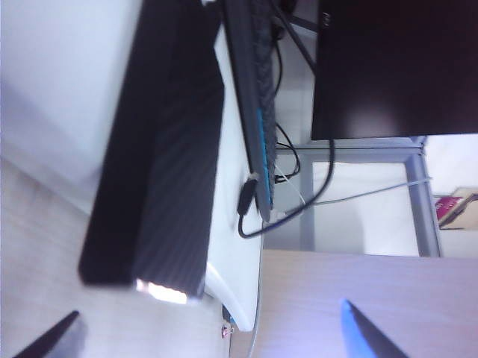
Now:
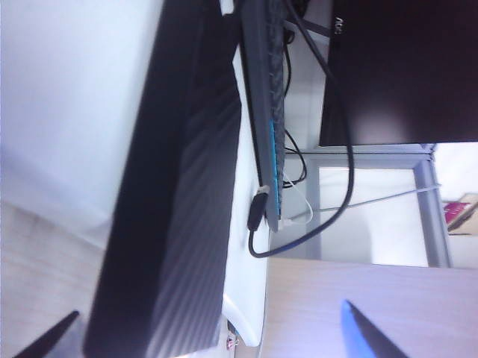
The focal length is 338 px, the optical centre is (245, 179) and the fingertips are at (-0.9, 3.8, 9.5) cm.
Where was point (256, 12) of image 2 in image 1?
[240, 2]
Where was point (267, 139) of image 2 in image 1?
[256, 126]
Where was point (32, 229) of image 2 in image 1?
[33, 195]
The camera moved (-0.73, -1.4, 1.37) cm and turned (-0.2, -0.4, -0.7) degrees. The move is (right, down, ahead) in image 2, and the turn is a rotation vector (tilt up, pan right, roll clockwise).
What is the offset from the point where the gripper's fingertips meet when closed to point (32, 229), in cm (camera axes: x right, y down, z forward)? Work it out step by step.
In image 1: (33, 195)
Lens distortion: small
Without the rotation = (33, 195) rotated by (0.2, 0.4, 0.7) degrees = (36, 191)
Shift in y = 191 - 229 = -38 px
Pixels from centre = 191 - 179 = 12 px
Depth = (focal length * move down - pixels from centre * move ahead) / shift = (338 * (-1.4) - 12 * 1.37) / (-38) = (-473.2 - 16.44) / (-38) = -489.64 / (-38) = 12.9 cm
Right of the camera = (x - centre x) * depth / focal length = (32 - 245) * 12.9 / 338 = -8.1 cm
Down from the camera = (y - centre y) * depth / focal length = (229 - 179) * 12.9 / 338 = 1.9 cm
From the fingertips = (right, down, depth) - fingertips = (-8.1, 1.9, 12.9) - (-0.9, 3.8, 9.5) = (-7.2, -1.9, 3.4) cm
Between the fingers? no
